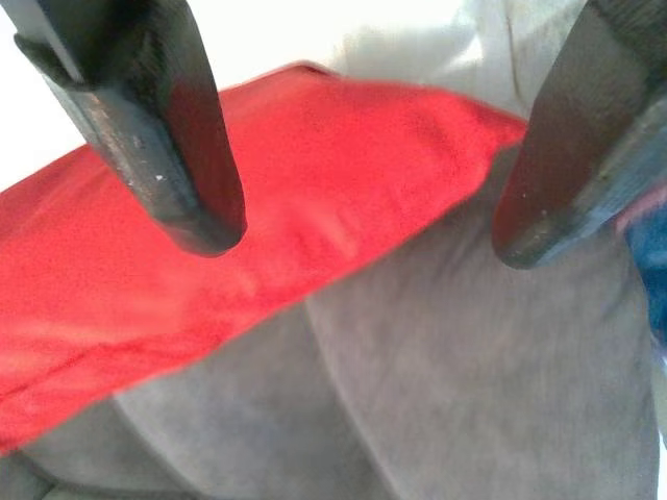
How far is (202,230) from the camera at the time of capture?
78 mm

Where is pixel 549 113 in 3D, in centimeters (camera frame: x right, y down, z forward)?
(4.0, -2.6, 7.6)

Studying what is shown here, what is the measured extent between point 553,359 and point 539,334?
2.1 centimetres

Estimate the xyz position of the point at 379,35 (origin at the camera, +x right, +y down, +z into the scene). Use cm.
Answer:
(7.3, -37.3, 69.7)

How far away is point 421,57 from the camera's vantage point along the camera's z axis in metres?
0.700

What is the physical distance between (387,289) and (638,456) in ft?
0.742

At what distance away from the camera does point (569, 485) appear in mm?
310

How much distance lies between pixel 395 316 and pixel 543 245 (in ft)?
0.719

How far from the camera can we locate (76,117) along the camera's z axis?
5.4cm

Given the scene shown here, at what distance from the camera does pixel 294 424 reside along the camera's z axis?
0.579 m

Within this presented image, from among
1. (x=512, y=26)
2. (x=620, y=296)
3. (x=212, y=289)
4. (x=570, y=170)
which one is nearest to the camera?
(x=570, y=170)

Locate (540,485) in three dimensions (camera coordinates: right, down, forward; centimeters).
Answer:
(15.8, 18.0, 31.5)

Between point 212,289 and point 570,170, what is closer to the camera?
point 570,170

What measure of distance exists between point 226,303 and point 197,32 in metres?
0.160

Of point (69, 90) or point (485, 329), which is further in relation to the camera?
point (485, 329)

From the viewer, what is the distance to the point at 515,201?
0.301 ft

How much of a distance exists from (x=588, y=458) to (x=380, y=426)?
0.544 ft

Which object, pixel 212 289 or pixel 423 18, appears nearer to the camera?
pixel 212 289

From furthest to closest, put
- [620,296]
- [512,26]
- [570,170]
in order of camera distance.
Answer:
[512,26] → [620,296] → [570,170]

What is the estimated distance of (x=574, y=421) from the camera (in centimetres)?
28.1

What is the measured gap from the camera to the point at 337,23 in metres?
0.705

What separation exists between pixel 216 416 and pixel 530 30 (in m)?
0.774

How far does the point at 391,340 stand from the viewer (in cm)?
30.7
